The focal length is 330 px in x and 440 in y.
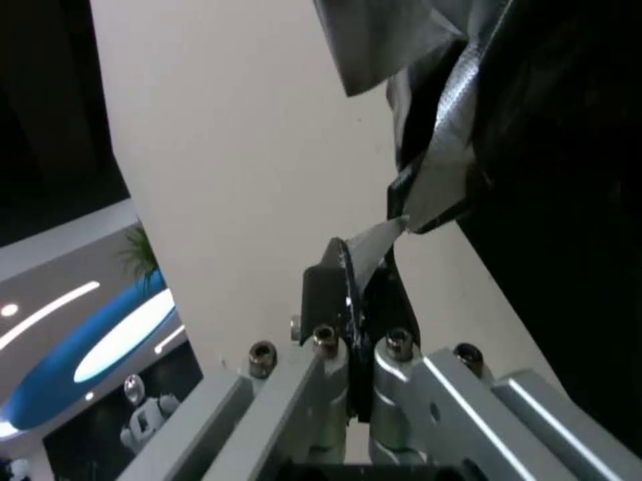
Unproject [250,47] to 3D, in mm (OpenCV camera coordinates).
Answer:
(-121, -255, 566)

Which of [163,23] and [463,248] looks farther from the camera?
[163,23]

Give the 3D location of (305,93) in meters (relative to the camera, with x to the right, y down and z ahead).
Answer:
(-0.021, -0.163, 0.474)

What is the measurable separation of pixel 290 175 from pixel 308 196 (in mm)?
52

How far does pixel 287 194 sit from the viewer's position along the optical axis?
1.941 ft

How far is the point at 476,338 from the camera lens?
0.380 metres

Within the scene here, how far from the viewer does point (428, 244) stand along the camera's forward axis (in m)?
0.387

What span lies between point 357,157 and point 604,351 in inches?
11.29

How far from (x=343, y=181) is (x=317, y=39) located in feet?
0.478

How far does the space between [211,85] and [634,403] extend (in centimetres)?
76.6

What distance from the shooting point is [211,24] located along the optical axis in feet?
2.127

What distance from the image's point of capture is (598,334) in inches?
9.37

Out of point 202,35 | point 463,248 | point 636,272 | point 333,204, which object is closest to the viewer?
point 636,272

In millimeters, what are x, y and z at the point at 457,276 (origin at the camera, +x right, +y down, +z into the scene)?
(158, 31, 371)

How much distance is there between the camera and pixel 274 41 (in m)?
0.510

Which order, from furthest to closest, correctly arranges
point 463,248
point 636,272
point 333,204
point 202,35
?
point 202,35 → point 333,204 → point 463,248 → point 636,272

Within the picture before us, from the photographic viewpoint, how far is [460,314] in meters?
0.385

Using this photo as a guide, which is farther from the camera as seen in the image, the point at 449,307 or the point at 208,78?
the point at 208,78

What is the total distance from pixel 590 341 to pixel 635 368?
0.088 feet

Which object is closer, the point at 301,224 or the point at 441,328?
the point at 441,328

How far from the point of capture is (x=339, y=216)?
49.6 cm

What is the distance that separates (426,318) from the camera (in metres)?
0.428

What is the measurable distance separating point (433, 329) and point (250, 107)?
0.443 metres
